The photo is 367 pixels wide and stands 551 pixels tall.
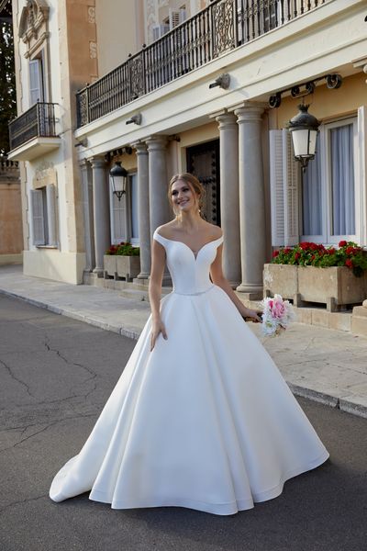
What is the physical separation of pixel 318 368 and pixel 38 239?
16.1 meters

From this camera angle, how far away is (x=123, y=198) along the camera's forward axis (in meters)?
16.8

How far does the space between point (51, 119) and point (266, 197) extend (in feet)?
32.5

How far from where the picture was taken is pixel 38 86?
19.7m

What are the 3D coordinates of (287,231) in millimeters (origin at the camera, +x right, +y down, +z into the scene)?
(1675, -701, 10078)

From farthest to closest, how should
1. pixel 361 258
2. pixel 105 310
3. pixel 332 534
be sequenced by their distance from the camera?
1. pixel 105 310
2. pixel 361 258
3. pixel 332 534

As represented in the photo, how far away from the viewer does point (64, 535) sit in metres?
3.16

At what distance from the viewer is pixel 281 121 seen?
10.4 meters

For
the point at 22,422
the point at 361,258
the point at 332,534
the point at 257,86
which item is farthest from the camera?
the point at 257,86

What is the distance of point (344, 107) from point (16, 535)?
302 inches

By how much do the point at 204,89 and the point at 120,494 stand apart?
362 inches

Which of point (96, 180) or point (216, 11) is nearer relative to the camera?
point (216, 11)

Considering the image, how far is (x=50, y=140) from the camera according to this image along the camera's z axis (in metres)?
18.3

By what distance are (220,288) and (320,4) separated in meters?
6.22

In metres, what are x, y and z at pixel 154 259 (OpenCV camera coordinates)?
(-0.17, -0.10, 3.77)

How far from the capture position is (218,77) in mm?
10648

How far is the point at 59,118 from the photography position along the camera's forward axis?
1830 cm

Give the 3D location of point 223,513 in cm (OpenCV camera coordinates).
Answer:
(21, 124, 326)

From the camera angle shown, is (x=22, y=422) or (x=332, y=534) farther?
(x=22, y=422)

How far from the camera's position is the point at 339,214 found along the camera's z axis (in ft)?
32.1

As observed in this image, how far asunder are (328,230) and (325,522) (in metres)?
7.13

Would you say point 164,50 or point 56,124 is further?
point 56,124

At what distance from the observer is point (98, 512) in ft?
11.1
